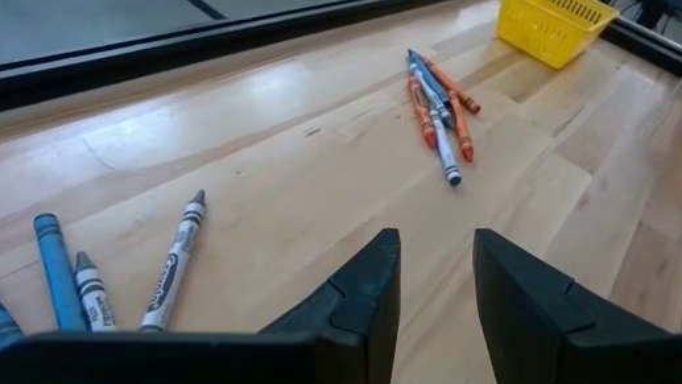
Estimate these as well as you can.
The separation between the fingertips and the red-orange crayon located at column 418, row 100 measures 10.2 inches.
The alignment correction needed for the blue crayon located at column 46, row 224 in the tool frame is 6.6 inches left and 1.1 inches down.
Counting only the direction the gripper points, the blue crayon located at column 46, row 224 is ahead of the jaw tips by 2.8 inches.
